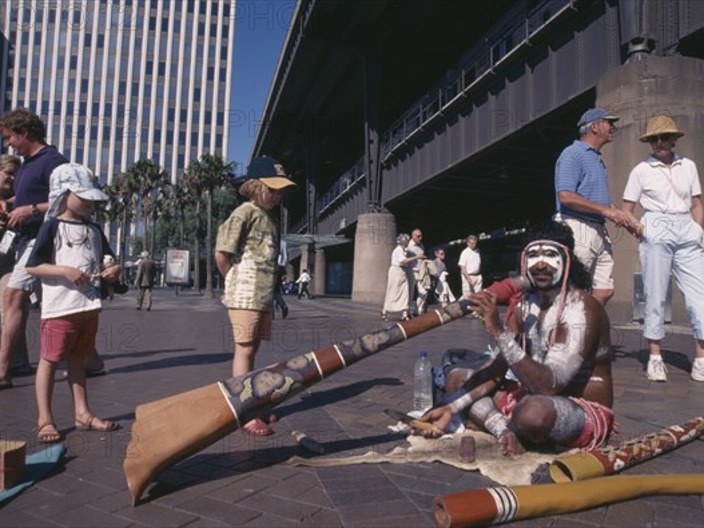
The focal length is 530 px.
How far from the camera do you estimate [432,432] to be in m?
3.09

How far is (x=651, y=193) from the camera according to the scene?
486cm

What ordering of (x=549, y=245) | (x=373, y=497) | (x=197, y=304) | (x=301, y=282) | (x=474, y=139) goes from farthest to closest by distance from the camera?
(x=301, y=282) > (x=197, y=304) > (x=474, y=139) > (x=549, y=245) > (x=373, y=497)

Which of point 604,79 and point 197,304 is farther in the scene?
point 197,304

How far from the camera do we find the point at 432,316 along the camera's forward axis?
8.58 feet

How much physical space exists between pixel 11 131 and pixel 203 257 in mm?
74153

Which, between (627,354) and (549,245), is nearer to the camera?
(549,245)

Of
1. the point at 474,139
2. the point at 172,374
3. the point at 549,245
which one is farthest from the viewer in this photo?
the point at 474,139

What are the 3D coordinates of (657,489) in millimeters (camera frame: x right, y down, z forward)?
(1292, 954, 2243)

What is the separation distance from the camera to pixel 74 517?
83.6 inches

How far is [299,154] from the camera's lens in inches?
1750

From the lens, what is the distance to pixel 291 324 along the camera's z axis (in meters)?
12.1

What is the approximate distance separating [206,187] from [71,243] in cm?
4016

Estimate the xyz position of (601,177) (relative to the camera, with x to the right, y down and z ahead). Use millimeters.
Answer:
(2054, -714, 4368)

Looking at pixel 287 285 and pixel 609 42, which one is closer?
pixel 609 42

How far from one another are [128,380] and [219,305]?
17.5m

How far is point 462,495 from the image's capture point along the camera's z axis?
196cm

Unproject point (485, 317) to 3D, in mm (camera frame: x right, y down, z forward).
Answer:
(624, 250, 2484)

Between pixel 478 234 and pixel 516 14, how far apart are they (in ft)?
81.6

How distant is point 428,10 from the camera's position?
2094 centimetres

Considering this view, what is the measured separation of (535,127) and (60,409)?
14119 millimetres

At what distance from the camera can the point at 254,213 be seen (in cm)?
354

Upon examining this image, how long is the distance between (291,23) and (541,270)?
26909 millimetres
